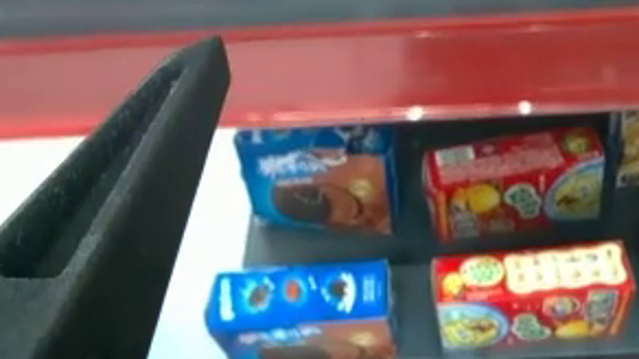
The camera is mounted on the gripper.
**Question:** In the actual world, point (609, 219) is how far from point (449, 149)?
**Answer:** ~149 millimeters.

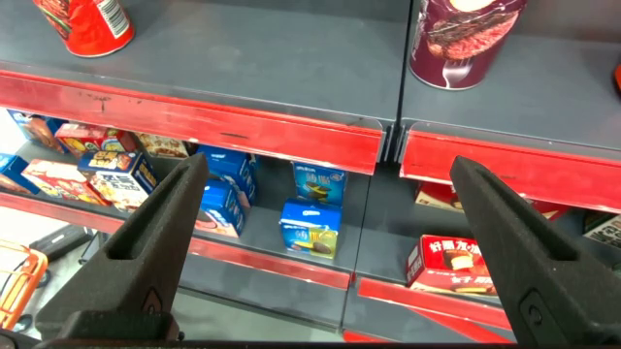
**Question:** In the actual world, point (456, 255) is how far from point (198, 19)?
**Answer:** ~455 millimeters.

